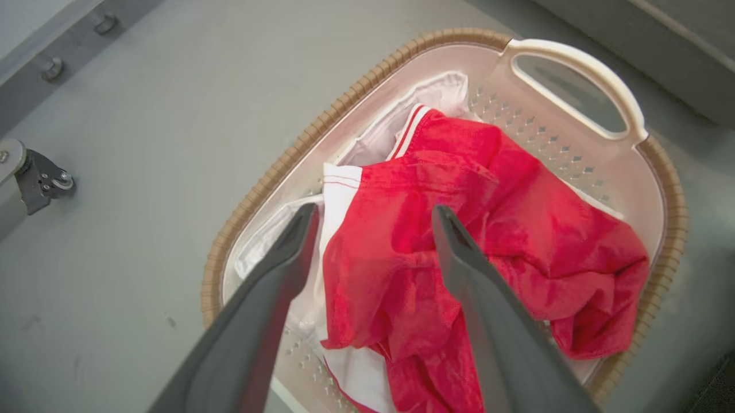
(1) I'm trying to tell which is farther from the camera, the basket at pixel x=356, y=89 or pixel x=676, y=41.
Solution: Pixel x=676, y=41
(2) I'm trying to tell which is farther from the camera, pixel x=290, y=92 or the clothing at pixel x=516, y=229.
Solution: Pixel x=290, y=92
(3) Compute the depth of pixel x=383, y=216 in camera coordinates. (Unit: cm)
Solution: About 17.4 centimetres
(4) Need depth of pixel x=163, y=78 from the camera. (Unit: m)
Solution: About 0.385 metres
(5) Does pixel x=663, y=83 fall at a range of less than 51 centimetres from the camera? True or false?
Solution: True
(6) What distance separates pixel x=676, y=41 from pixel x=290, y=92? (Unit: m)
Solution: About 0.428 metres
